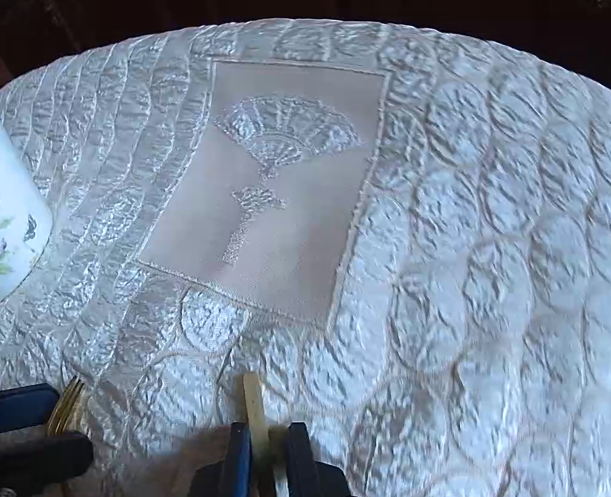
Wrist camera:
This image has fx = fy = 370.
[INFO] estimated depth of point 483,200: 15.2 cm.
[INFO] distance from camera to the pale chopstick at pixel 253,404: 11.8 cm.
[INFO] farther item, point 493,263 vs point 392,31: Point 392,31.
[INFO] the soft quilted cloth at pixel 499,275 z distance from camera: 13.8 cm.
